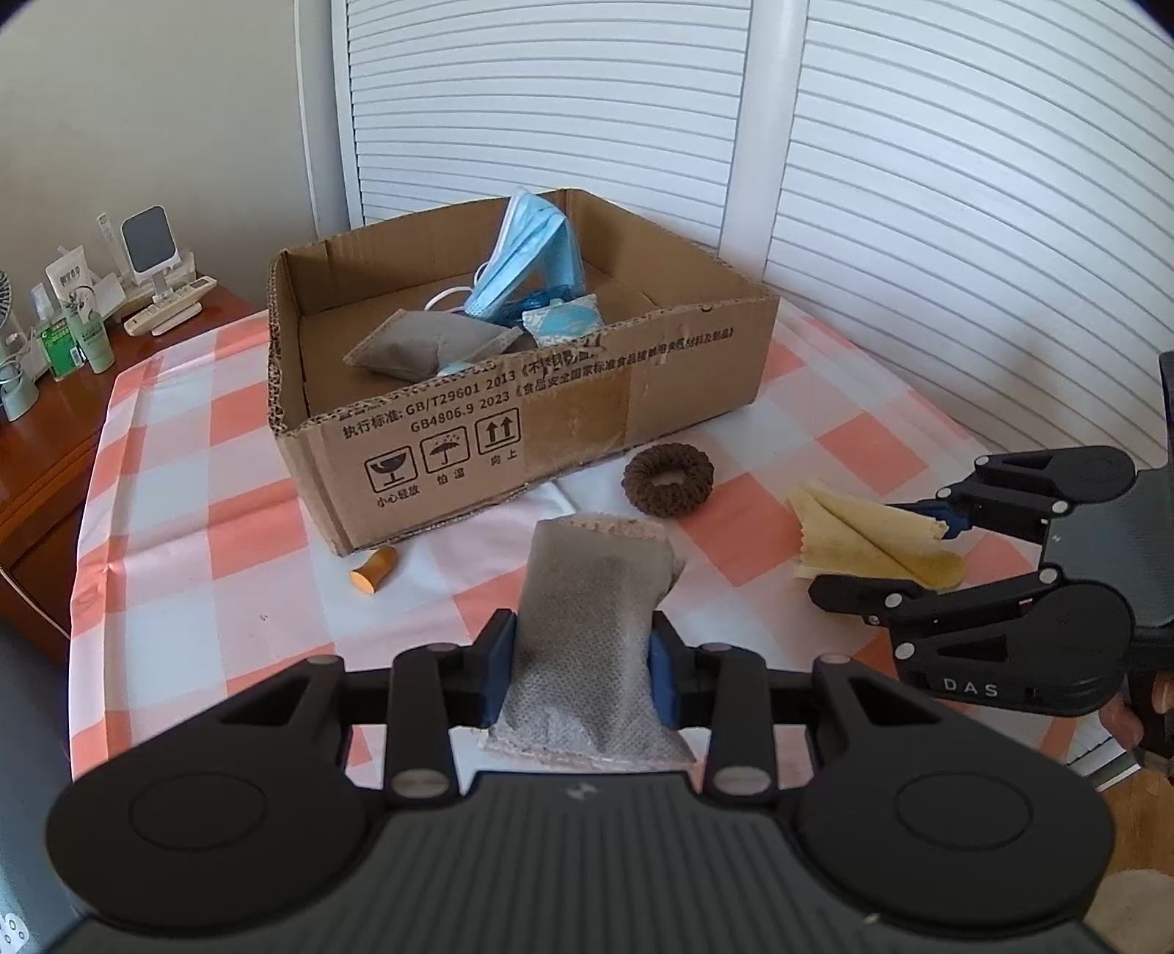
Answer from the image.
With pixel x growing to the right, is the x of the grey pouch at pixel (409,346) minus the x of the brown scrunchie negative or positive? Answer: negative
If the picture were rotated 90 degrees clockwise, would the grey pouch appear above or below the brown scrunchie? Answer: above
If the picture loses rows of pixels from its top, does the brown scrunchie outlast the grey pouch? Answer: yes
Suppose the arm on whichever side of the frame is closer handles the cardboard box at pixel (385,459). Is that the right-side arm? Answer: no
